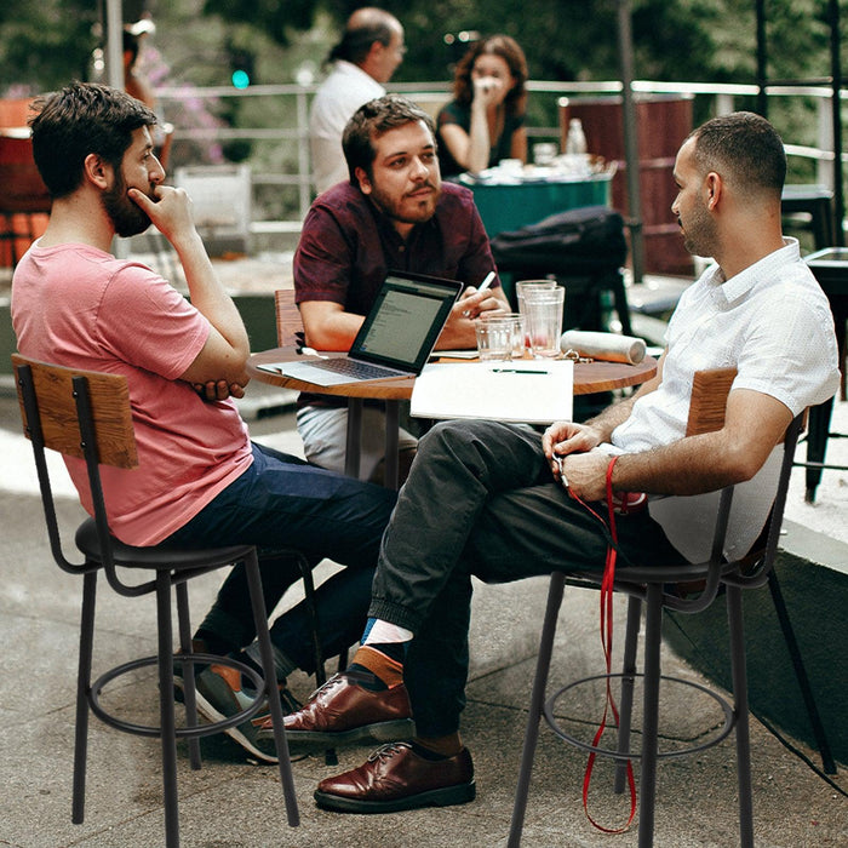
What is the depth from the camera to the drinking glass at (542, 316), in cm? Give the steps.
Edges: (553, 283), (548, 358)
Physical size parallel to the image plane ≈ 18.7 cm
Apparent size = √((553 − 548)² + (358 − 283)²) = 75 px
Focal length ≈ 1320 px
Depth = focal length × physical size ÷ apparent size = 1320 × 18.7 ÷ 75 = 329.1 cm
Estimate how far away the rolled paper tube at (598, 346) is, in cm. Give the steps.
Edges: (560, 340), (646, 353)
Physical size parallel to the image plane ≈ 22.0 cm
Apparent size = √((646 − 560)² + (353 − 340)²) = 87 px
Depth = focal length × physical size ÷ apparent size = 1320 × 22.0 ÷ 87 = 333.8 cm
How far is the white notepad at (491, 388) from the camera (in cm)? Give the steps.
Edges: (412, 391), (573, 391)
Physical size parallel to the image plane ≈ 35.4 cm
Apparent size = 573 − 412 = 161 px
Depth = focal length × physical size ÷ apparent size = 1320 × 35.4 ÷ 161 = 290.2 cm
